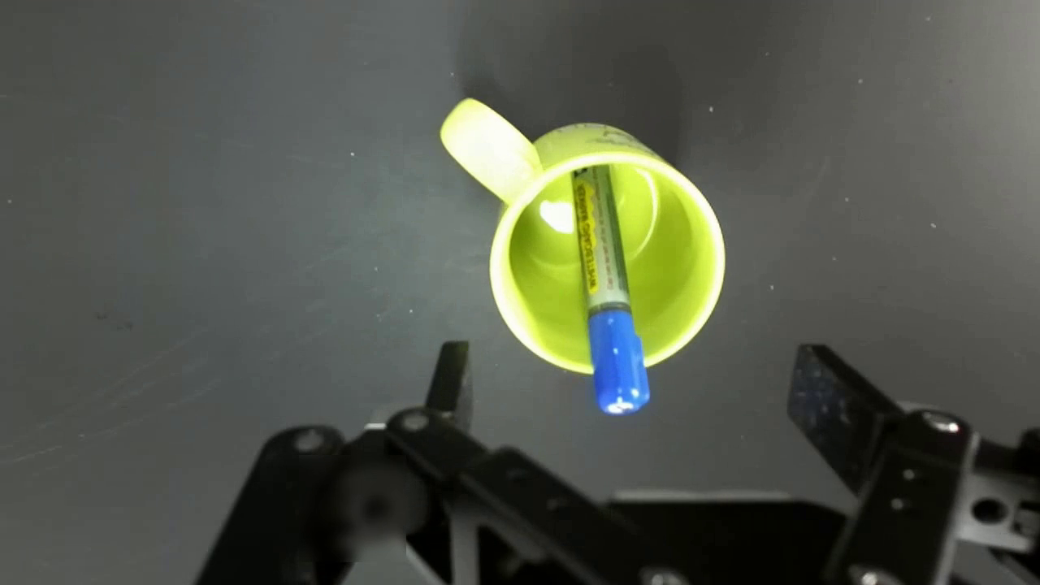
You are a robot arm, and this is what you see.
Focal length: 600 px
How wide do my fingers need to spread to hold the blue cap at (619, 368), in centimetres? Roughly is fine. 2 cm
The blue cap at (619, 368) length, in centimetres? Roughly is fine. 4 cm
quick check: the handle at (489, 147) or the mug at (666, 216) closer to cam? The handle
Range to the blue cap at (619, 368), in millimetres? 220 mm
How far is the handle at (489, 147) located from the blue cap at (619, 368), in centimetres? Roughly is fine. 10 cm
